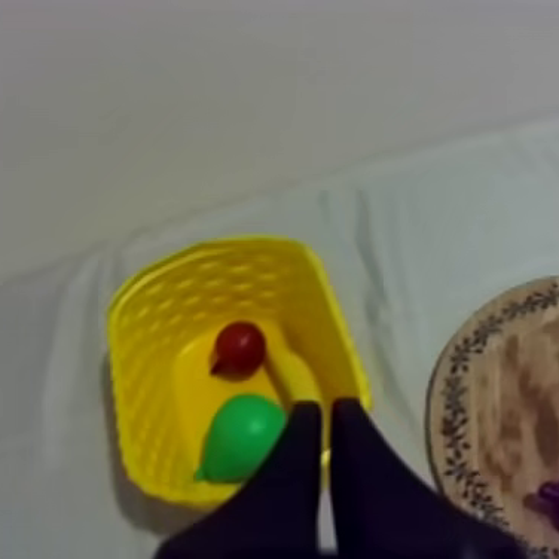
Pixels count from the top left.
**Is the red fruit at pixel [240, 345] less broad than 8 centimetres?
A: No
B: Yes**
B

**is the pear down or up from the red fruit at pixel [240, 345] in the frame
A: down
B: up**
A

